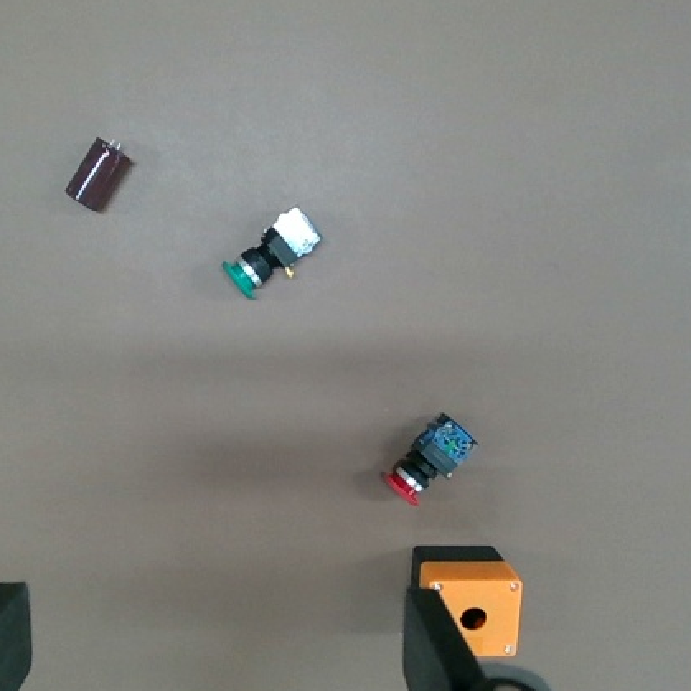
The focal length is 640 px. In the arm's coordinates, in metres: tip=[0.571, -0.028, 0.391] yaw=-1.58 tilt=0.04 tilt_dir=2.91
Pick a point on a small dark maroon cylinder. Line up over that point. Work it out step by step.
Small dark maroon cylinder: pixel (101, 172)
Going straight down, the gripper lands at: (251, 367)
Gap right in the picture: about -0.114 m
Gap up in the picture: about 0.160 m
Picture right, in the arm's axes = (cos(yaw), sin(yaw)) = (cos(-1.58), sin(-1.58)) = (-0.009, -1.000)
Picture up, in the arm's axes = (-sin(yaw), cos(yaw)) = (1.000, -0.009)
Move = gap right * picture right + gap up * picture up = -0.114 * (-0.009, -1.000) + 0.160 * (1.000, -0.009) = (0.161, 0.113) m
Goal = tip + move = (0.571, -0.028) + (0.161, 0.113) = (0.732, 0.085) m
Length of the move = sqrt(0.161^2 + 0.113^2) = 0.197 m
Lined up before the move (within 0.02 m)? 0.197 >= 0.02, so no
